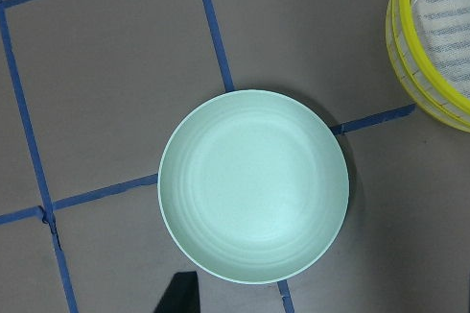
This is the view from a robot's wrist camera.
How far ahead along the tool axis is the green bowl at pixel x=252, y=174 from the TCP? approximately 0.319 meters
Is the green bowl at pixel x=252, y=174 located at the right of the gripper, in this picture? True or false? false
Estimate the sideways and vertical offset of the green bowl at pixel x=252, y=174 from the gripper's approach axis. left by 0.063 meters; down by 0.035 meters
